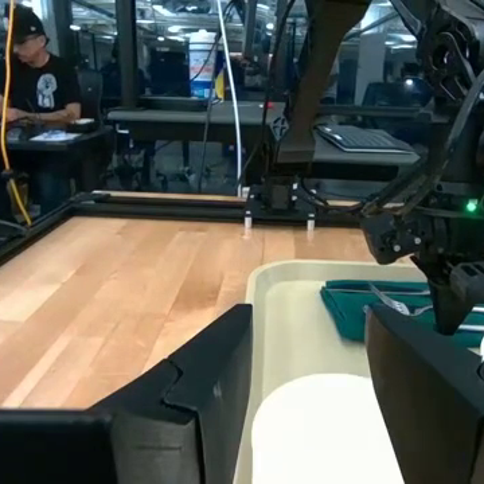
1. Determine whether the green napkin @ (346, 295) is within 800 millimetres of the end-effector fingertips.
Yes.
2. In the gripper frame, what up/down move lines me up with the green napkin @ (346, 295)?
167 millimetres down.
